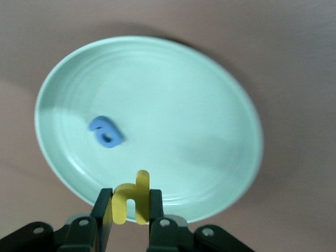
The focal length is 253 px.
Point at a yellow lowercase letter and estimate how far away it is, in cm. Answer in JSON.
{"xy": [131, 197], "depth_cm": 14.7}
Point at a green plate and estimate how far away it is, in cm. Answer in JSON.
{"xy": [149, 126], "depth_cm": 23.7}
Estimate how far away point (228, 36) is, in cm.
18.8
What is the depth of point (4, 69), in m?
0.243
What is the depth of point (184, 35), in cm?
19.4
